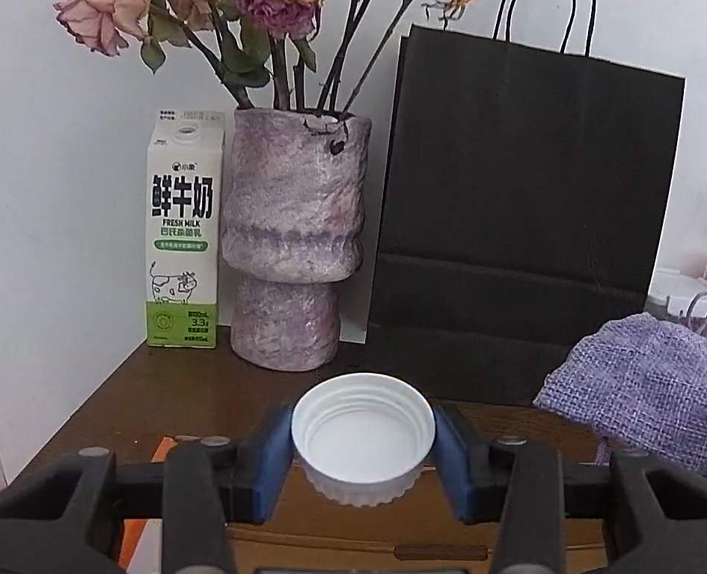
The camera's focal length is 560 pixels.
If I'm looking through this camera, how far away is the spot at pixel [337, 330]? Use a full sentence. The spot at pixel [337, 330] lies at roughly 559 mm from the camera.
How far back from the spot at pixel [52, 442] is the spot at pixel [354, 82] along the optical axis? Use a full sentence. In this image, the spot at pixel [354, 82] is behind the spot at pixel [52, 442] by roughly 158 mm.
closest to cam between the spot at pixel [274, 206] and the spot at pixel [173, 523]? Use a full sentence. For the spot at pixel [274, 206] versus the spot at pixel [173, 523], closer to the camera is the spot at pixel [173, 523].
